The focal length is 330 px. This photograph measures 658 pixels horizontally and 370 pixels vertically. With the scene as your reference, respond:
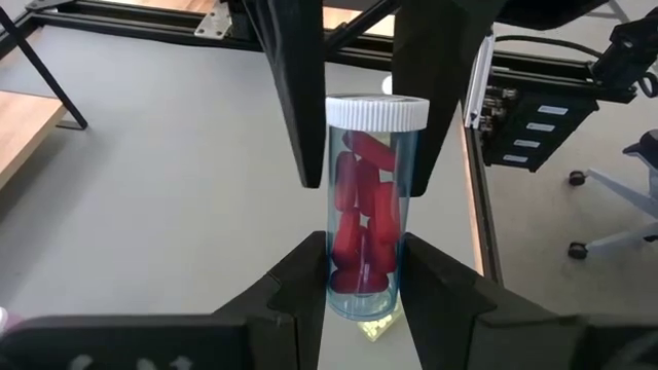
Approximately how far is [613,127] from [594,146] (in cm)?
23.5

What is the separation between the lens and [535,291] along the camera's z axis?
122.8 centimetres

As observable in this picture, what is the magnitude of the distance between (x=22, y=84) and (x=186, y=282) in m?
0.412

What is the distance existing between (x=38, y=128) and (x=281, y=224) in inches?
11.83

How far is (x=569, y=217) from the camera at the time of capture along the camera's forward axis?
4.686ft

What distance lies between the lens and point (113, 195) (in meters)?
0.388

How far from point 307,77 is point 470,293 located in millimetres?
63

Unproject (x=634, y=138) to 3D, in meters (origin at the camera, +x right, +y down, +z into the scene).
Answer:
(1.611, -0.269, 1.751)

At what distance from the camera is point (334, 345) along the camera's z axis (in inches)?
12.32

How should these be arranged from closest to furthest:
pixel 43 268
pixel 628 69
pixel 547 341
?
pixel 547 341
pixel 43 268
pixel 628 69

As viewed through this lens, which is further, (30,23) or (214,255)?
(30,23)

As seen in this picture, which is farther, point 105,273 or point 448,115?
point 105,273

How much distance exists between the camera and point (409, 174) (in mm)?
90

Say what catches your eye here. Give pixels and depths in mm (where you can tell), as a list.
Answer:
- clear medicine bottle (365,217)
- cap (377,114): 79 mm

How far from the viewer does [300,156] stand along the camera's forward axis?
9.0cm

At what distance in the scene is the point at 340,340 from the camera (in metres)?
0.316

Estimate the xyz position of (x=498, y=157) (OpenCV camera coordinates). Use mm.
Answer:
(338, -63, 673)

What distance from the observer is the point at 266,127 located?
18.33 inches
